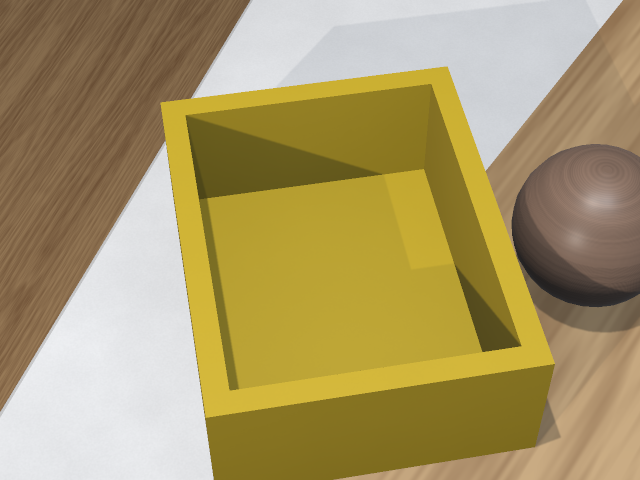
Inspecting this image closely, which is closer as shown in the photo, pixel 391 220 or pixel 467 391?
pixel 467 391

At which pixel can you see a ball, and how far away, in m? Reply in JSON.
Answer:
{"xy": [582, 225], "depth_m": 0.405}

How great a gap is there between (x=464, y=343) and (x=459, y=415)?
49 millimetres

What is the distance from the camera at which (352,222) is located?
465 millimetres

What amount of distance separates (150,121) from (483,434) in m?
1.35

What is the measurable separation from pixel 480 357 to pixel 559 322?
2.95 inches

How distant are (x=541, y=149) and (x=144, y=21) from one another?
1.41m

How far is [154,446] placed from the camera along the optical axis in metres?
0.41

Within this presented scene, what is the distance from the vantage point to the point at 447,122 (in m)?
0.44

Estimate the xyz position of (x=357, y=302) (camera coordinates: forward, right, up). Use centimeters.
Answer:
(44.1, 1.3, -2.2)

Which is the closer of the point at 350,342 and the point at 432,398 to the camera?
the point at 432,398

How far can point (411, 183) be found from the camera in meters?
0.48

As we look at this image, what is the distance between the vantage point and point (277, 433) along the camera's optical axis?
0.37 meters

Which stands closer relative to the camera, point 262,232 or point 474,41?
point 262,232

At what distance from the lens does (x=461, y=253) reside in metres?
0.44

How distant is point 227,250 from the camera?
0.46 m

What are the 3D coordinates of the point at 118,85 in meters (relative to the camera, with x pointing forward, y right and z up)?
(1.746, -0.275, 0.211)

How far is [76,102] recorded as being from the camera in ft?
5.66
